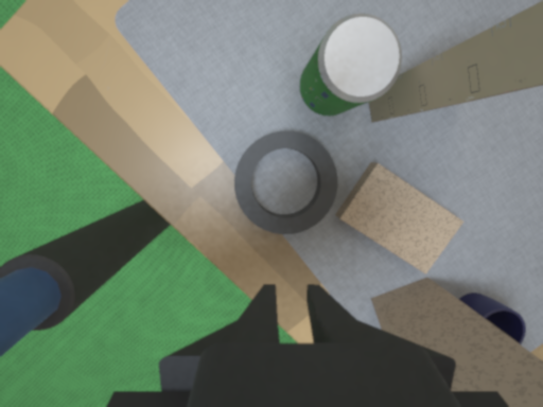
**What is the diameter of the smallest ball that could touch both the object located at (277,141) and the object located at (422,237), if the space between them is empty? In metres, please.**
0.015 metres

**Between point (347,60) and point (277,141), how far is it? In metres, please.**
0.123 metres

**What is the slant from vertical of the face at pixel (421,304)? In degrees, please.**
0 deg

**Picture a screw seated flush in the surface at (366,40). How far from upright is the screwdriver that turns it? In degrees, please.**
0 deg

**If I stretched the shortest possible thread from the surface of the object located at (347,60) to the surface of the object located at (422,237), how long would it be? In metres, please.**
0.065 metres

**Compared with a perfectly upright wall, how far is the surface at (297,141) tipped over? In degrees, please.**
90 deg

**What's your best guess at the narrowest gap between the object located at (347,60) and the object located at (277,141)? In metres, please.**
0.027 metres

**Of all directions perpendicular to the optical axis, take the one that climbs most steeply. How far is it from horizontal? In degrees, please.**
9 deg

